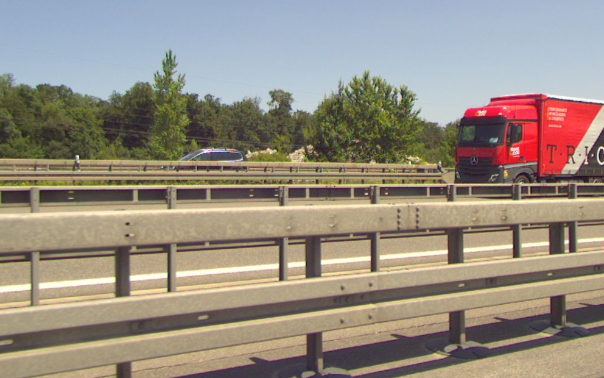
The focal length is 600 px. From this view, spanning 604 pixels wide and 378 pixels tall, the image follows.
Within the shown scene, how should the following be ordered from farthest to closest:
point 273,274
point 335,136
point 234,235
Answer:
point 335,136 → point 273,274 → point 234,235

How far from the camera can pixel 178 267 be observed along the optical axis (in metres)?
7.85

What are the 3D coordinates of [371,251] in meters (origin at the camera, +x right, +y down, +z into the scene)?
(1.09, 0.95, 9.76)

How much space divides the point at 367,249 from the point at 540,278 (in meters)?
5.07

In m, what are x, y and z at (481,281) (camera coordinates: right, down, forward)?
(1.32, 0.65, 4.52)

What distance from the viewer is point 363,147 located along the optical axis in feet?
157

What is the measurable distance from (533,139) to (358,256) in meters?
17.8

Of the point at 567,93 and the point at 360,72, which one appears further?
the point at 360,72

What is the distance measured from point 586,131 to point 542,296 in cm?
2327

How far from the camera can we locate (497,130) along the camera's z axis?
86.9 ft

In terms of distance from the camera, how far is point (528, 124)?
24.4 m

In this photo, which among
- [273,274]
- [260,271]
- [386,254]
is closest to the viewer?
[273,274]

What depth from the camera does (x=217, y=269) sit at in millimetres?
7929

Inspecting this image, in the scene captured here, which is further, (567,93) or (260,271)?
(567,93)

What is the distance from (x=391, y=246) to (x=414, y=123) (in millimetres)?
40232

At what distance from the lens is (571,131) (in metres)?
25.7

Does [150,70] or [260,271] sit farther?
[150,70]

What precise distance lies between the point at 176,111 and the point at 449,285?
244ft

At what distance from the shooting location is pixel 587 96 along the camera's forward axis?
2623 cm

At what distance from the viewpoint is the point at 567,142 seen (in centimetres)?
2564

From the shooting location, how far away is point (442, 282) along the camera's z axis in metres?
4.30

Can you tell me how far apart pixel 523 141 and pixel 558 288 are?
68.0 ft

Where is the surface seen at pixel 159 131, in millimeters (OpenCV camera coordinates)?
(-17679, -6811, 73223)
